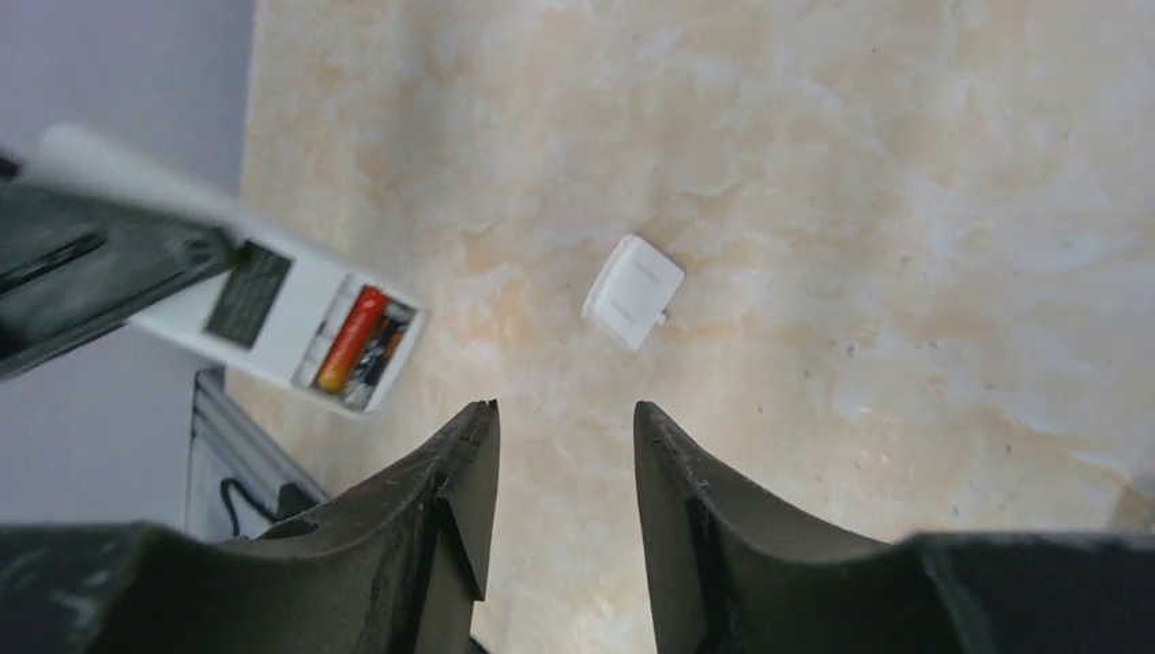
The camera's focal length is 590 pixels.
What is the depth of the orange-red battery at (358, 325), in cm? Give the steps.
Physical span ≈ 4.3 cm
Edge pixels: (325, 390), (378, 289)
Span in the image = sqrt((378 - 325)^2 + (390 - 289)^2) = 114 px
Depth = focal length * physical span / span in the image = 590 * 4.3 / 114 = 22.3 cm
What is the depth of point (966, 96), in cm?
19.9
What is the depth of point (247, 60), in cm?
55.2
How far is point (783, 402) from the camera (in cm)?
24.6
